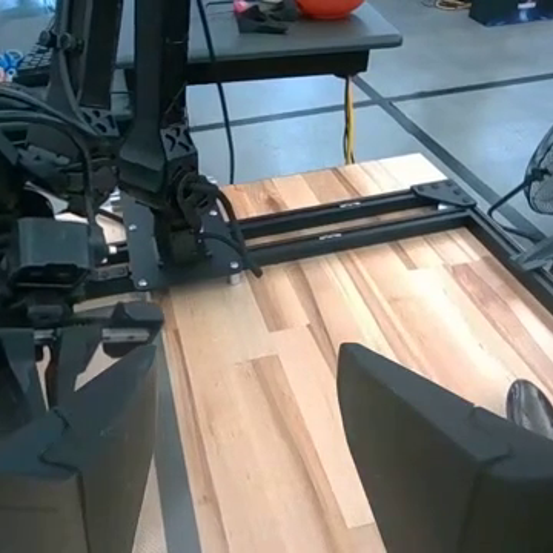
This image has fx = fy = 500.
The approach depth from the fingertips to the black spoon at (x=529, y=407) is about 253 mm.
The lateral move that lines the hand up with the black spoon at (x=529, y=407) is 260 mm to the right.
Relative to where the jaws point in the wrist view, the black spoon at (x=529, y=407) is 189 mm down.
